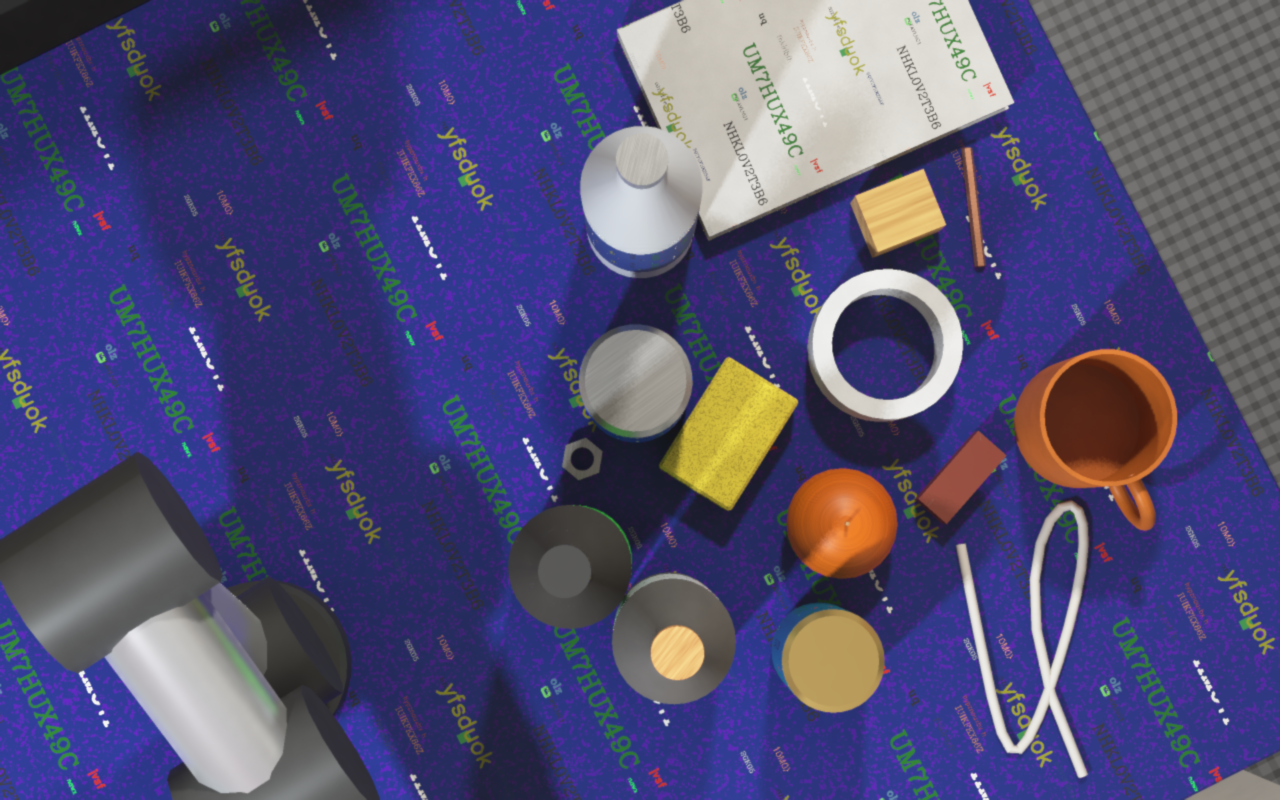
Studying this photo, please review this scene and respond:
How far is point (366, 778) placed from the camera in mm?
1458

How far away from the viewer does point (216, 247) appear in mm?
1637

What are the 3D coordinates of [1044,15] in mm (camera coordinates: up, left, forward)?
(387, -407, 2360)

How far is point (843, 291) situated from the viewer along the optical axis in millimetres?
1589

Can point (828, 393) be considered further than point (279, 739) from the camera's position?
Yes

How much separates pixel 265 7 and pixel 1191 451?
2.354ft

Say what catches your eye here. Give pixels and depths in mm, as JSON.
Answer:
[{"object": "block", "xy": [897, 213], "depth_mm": 1601}]

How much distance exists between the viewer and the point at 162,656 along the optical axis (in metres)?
1.35

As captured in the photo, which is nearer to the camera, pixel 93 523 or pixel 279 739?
pixel 93 523

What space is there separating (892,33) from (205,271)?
1.657 ft

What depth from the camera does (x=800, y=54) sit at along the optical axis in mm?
1620

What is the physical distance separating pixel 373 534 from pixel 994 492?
17.02 inches

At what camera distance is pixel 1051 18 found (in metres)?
2.36

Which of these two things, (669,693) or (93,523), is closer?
(93,523)

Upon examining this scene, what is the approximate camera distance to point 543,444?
1631 millimetres

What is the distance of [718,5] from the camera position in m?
1.62

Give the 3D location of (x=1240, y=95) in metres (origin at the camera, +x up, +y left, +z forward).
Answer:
(0.306, -0.603, 2.357)

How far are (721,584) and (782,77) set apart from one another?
0.35 meters
